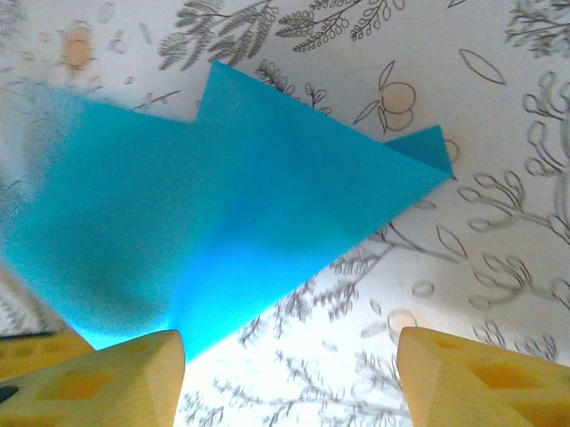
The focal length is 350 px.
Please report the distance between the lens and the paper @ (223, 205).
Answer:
The camera is 4.9 inches from the paper @ (223, 205).
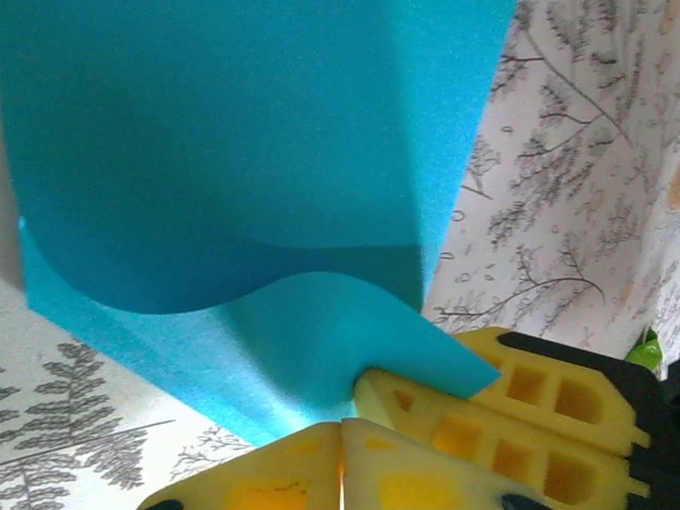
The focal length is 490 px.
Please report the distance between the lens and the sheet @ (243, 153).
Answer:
The camera is 3.4 inches from the sheet @ (243, 153).
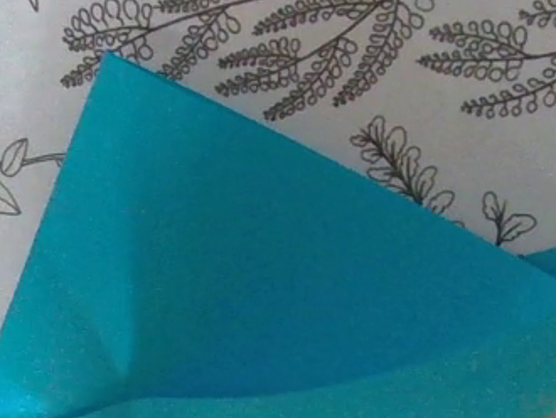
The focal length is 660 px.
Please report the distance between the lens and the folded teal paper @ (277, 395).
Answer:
The camera is 3.5 inches from the folded teal paper @ (277, 395).
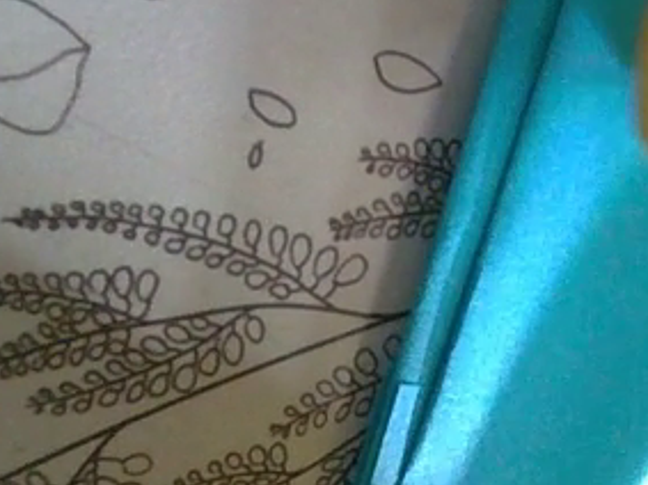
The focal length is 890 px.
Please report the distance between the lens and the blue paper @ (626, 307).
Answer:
The camera is 3.7 inches from the blue paper @ (626, 307).
